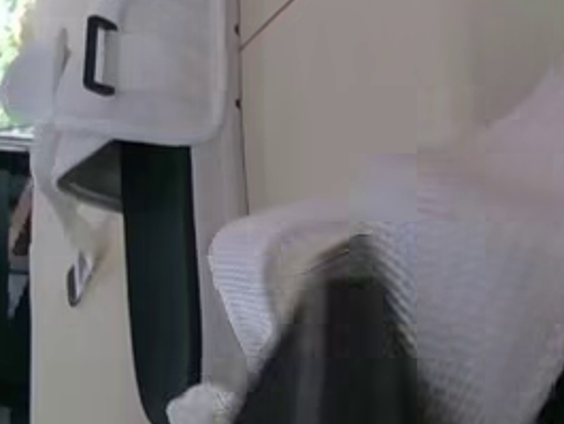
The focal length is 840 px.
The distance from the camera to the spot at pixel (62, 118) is 37.3cm.
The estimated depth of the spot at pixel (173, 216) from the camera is 34.5cm.
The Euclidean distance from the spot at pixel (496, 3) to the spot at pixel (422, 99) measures 3.6cm.
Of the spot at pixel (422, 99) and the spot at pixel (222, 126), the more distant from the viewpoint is the spot at pixel (222, 126).
